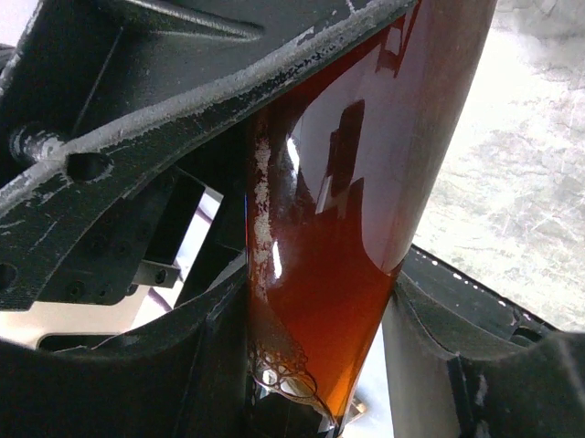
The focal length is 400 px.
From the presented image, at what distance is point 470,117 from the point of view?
0.747ft

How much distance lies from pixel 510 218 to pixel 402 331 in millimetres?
193

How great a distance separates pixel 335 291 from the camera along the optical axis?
0.346ft

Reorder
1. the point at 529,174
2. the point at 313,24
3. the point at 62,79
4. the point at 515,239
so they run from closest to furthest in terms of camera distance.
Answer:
the point at 313,24, the point at 62,79, the point at 529,174, the point at 515,239

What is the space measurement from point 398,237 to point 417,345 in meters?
0.037

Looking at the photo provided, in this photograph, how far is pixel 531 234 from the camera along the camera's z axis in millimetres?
234

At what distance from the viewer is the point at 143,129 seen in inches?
3.24

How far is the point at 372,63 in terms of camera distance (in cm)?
8.0

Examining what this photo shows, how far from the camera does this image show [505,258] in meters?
0.260

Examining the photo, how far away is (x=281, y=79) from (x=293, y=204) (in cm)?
3.3

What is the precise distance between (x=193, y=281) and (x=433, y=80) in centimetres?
12.2

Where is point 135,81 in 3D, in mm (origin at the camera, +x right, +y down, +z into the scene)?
(-36, -32, 95)

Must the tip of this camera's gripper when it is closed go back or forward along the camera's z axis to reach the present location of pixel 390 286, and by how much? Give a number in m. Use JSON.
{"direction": "back", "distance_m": 0.044}

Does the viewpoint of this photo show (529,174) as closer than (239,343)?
No

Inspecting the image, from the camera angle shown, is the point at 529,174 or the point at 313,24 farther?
the point at 529,174

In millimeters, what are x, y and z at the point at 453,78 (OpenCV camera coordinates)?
(36, -32, 86)

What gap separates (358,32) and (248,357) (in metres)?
0.091

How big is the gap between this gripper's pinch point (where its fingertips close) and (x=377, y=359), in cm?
37.9

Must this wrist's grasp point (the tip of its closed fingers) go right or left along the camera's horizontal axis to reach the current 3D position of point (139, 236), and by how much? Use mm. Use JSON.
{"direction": "left", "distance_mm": 64}

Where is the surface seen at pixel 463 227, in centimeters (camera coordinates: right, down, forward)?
(12.4, 0.6, 27.3)

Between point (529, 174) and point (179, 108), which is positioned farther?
point (529, 174)

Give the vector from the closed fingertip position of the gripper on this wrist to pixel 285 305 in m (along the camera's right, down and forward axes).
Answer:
(-0.013, 0.005, -0.040)

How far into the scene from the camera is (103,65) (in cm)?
10.1

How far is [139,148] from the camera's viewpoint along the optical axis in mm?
86

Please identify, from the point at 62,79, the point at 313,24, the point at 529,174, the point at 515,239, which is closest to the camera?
the point at 313,24

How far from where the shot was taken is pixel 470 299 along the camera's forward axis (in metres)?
0.304

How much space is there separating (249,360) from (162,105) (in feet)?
0.244
